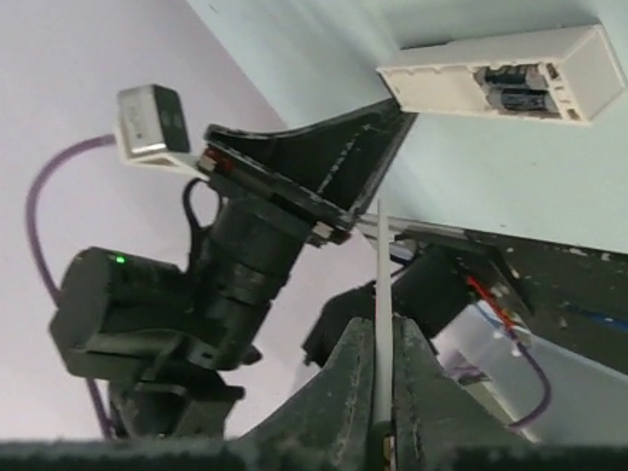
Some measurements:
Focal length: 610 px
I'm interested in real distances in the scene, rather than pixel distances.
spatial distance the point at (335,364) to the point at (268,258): 27.5 cm
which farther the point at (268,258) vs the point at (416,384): the point at (268,258)
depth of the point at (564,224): 33.1 cm
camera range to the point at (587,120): 21.1 cm
